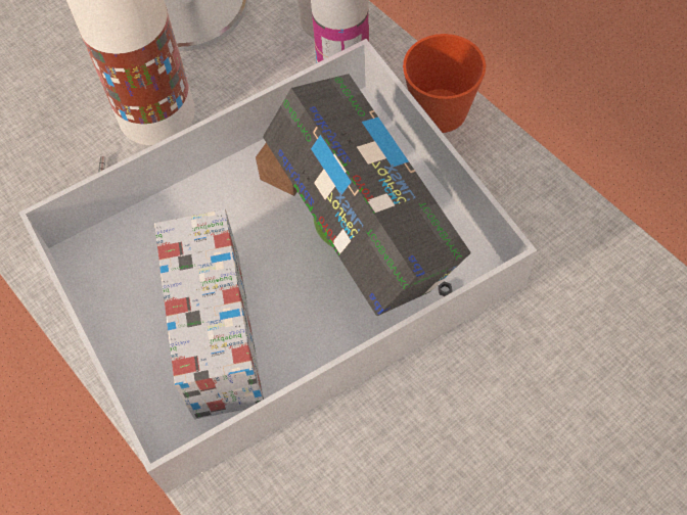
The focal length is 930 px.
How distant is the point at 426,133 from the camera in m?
0.949

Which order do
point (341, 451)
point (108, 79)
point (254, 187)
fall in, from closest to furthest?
point (341, 451) < point (108, 79) < point (254, 187)

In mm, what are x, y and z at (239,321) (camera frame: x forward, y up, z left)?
(813, -56, 91)

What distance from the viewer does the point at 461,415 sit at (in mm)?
869

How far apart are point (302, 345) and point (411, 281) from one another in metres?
0.165

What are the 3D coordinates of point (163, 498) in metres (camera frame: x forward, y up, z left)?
(1.466, -0.382, 0.286)

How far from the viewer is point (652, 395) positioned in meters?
0.872

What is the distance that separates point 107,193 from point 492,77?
3.508 feet

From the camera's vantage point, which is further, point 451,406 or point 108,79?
point 108,79

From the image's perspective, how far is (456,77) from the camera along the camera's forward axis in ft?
3.342

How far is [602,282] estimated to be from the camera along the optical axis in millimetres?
928

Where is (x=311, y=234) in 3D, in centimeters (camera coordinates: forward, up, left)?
(96.1, 2.4, 3.3)

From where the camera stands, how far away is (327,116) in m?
0.833

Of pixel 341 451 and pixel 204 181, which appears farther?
pixel 204 181

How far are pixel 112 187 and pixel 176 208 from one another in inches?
2.86

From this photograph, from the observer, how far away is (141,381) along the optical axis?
89.2 centimetres

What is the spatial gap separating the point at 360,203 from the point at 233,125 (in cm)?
22.8

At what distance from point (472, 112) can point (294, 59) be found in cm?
21.5

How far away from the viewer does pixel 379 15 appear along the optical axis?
3.603ft

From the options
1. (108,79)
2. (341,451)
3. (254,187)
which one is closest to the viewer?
(341,451)

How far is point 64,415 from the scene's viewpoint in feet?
5.038

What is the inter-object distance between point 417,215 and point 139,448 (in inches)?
12.34
